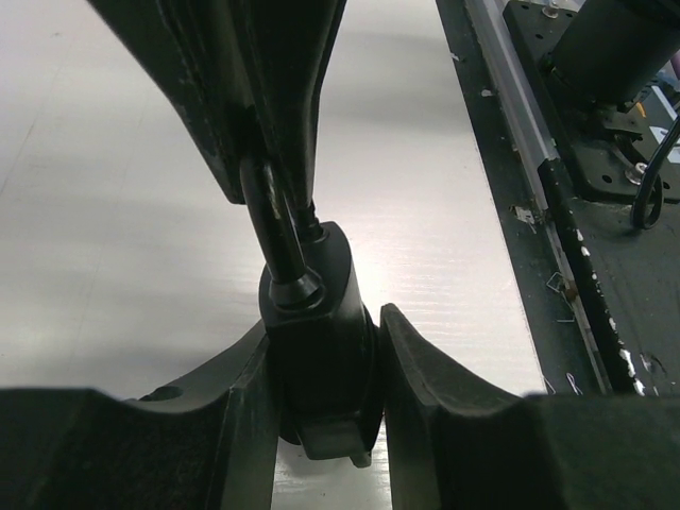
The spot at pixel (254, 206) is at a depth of 9.1 cm.
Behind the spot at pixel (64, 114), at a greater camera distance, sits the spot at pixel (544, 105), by 7.0 cm.
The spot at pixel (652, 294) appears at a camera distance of 21.1 cm.
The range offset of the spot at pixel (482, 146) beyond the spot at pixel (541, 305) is 5.8 cm.
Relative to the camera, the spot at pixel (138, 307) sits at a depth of 16.1 cm.
